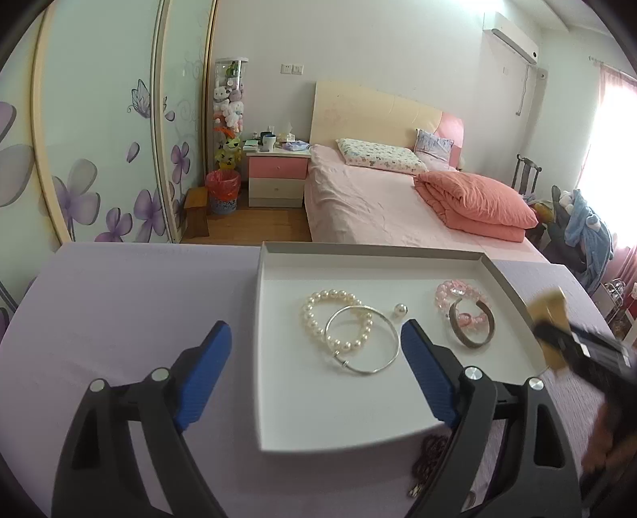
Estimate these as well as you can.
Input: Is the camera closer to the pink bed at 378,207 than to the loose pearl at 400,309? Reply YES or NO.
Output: NO
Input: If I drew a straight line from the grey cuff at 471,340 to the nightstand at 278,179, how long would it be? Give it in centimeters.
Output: Straight-line distance, the grey cuff at 471,340 to the nightstand at 278,179: 176.0 cm.
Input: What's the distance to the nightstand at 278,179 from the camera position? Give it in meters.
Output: The camera sees the nightstand at 278,179 at a depth of 1.775 m.
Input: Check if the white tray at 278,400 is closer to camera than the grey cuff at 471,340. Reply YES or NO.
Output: YES
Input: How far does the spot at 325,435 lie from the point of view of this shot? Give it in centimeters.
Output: Along the camera's viewing axis, the spot at 325,435 is 14.7 cm out.
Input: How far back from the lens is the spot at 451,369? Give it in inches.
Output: The camera sees the spot at 451,369 at a depth of 2.8 in.
